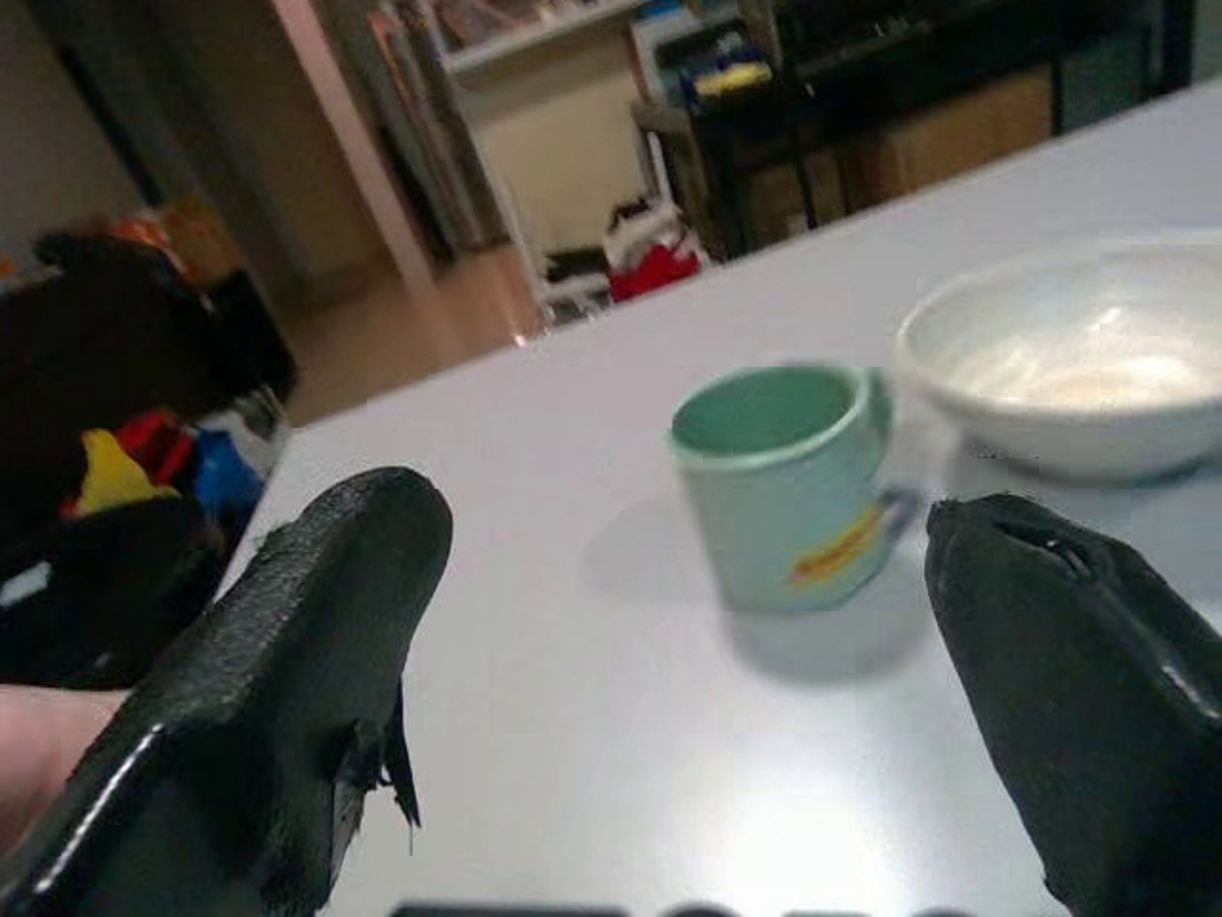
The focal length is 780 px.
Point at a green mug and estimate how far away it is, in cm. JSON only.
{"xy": [793, 480], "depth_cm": 29.4}
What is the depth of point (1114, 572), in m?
0.07
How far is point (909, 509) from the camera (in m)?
0.36
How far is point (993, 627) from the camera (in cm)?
8.5
